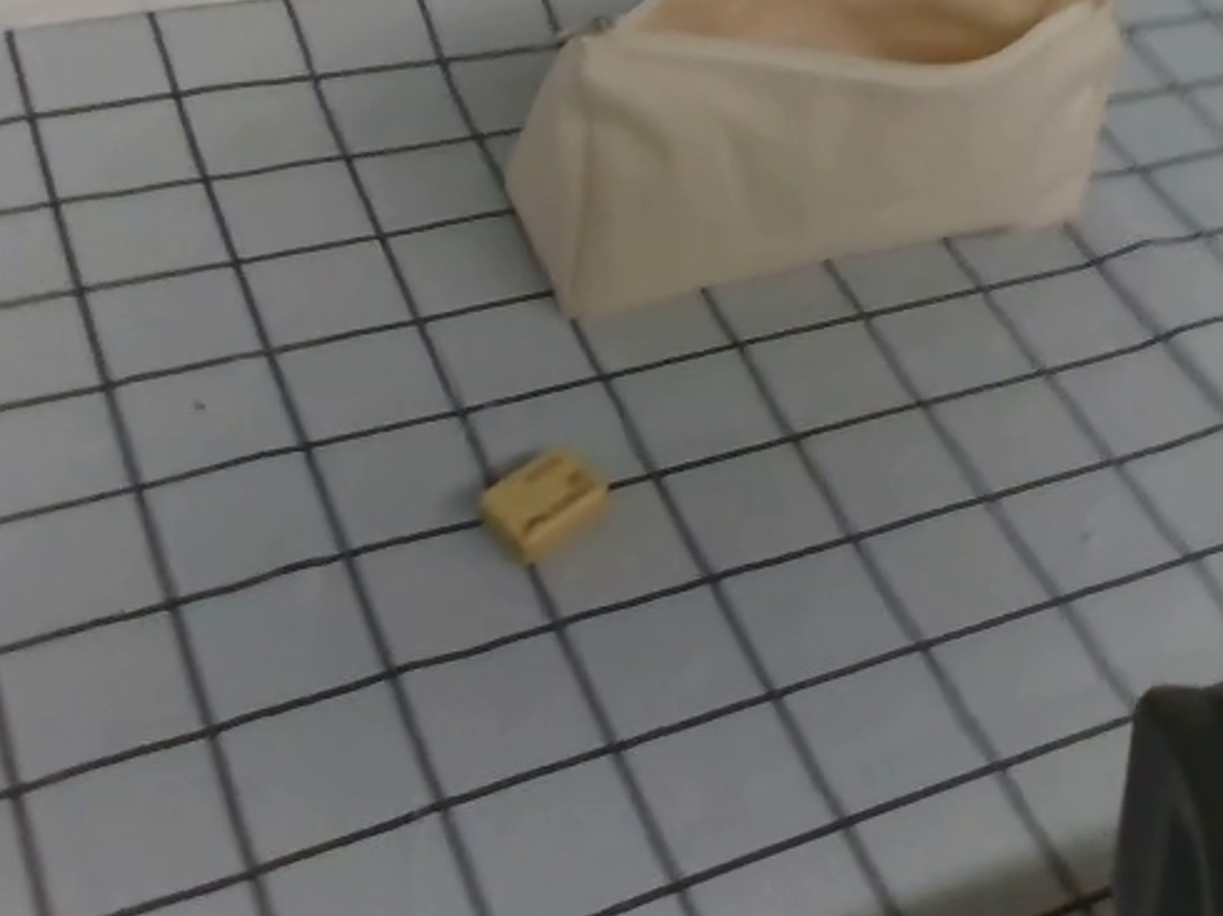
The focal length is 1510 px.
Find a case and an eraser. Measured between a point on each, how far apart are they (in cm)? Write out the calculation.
Case: at (829, 111), depth ≈ 46.4 cm
Eraser: at (545, 507), depth ≈ 45.0 cm
Difference across the image ≈ 14.9 cm
Depth difference = 46.4 − 45.0 = 1.4 cm
Total distance = √(difference across the image² + depth difference²) = √(14.9² + 1.4²) = 15.0 cm
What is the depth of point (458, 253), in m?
0.52
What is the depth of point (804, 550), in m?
0.47
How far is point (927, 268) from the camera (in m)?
0.55
